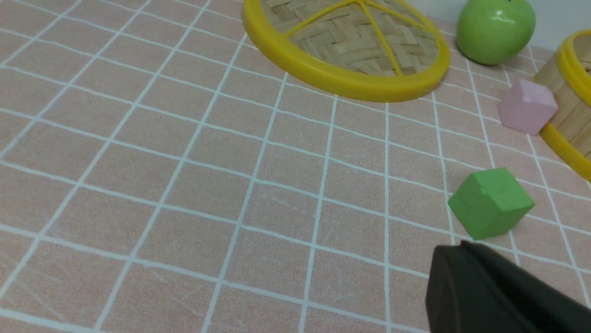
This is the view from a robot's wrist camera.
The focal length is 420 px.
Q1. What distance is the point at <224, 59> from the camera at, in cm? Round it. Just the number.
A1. 36

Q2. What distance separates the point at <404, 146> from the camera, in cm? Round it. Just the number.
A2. 34

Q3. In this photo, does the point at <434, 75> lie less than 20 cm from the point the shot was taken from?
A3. no

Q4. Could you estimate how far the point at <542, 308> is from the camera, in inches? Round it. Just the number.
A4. 3

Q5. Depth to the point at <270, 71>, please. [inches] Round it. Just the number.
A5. 14

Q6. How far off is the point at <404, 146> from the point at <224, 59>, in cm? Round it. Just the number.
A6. 17

